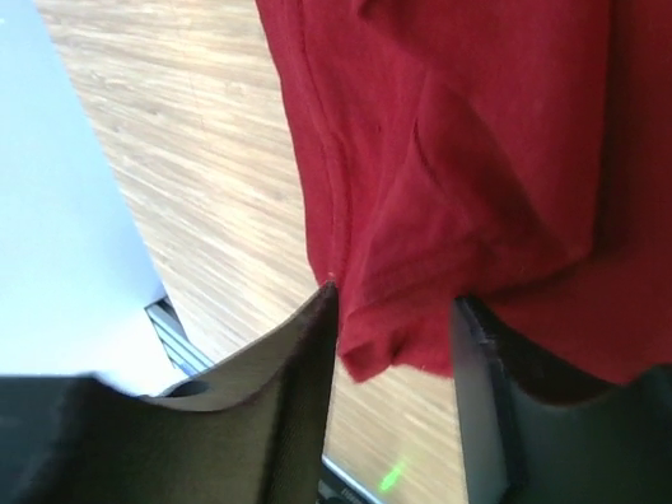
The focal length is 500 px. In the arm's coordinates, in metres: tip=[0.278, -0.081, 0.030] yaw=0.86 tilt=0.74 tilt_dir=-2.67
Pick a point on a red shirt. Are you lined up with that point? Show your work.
Red shirt: at (509, 97)
Where the gripper would land if lowered straight down: (397, 300)
Offset right in the image ~ 0.029 m
Offset up in the image ~ 0.069 m
Image right, in the arm's axes = (cos(yaw), sin(yaw)) = (cos(0.86), sin(0.86)) = (0.652, 0.758)
Image up, in the arm's axes = (-sin(yaw), cos(yaw)) = (-0.758, 0.652)
Move = offset right * image right + offset up * image up = 0.029 * (0.652, 0.758) + 0.069 * (-0.758, 0.652) = (-0.033, 0.067) m
Target = tip + move = (0.278, -0.081) + (-0.033, 0.067) = (0.245, -0.014) m
Distance to move = sqrt((-0.033)**2 + 0.067**2) = 0.075 m
Lined up (within 0.02 m)? 0.075 >= 0.02, so no
